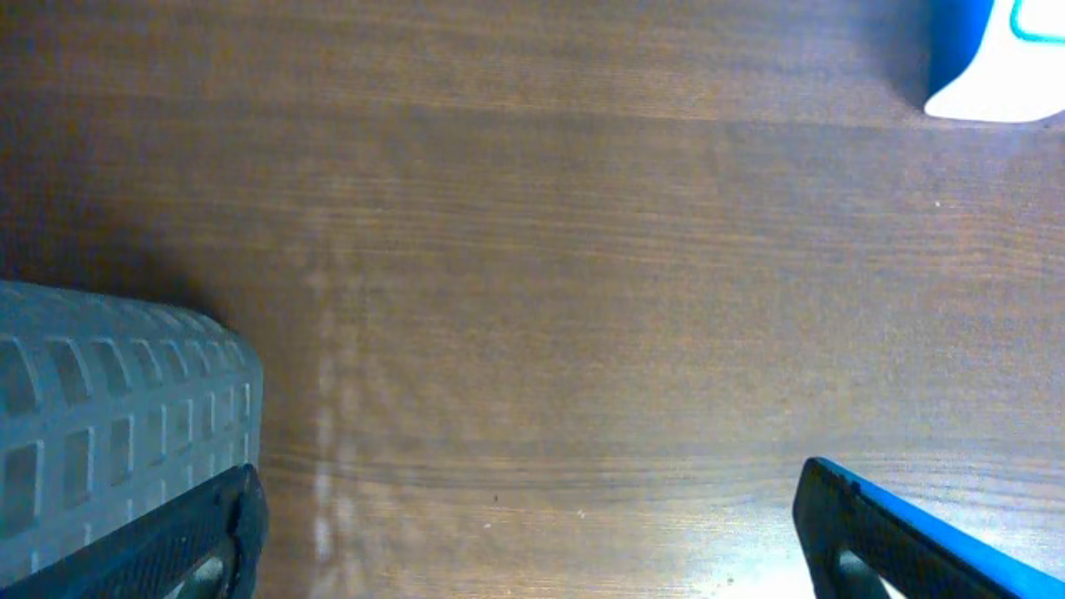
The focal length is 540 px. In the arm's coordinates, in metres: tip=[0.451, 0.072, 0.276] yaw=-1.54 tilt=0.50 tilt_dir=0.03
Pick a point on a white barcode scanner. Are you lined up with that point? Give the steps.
White barcode scanner: pixel (995, 69)
Where the gripper would land: (532, 365)
Error right in the image ≈ 0.287 m
Error up in the image ≈ 0.192 m
Image right, in the arm's axes = (cos(yaw), sin(yaw)) = (cos(-1.54), sin(-1.54)) = (0.031, -1.000)
Image up, in the arm's axes = (-sin(yaw), cos(yaw)) = (1.000, 0.031)
Move = error right × image right + error up × image up = 0.287 × (0.031, -1.000) + 0.192 × (1.000, 0.031) = (0.201, -0.281) m
Goal = tip + move = (0.451, 0.072) + (0.201, -0.281) = (0.652, -0.209) m
Distance to move = √(0.201² + (-0.281)²) = 0.345 m
Lined up (within 0.02 m)? 0.345 ≥ 0.02, so no
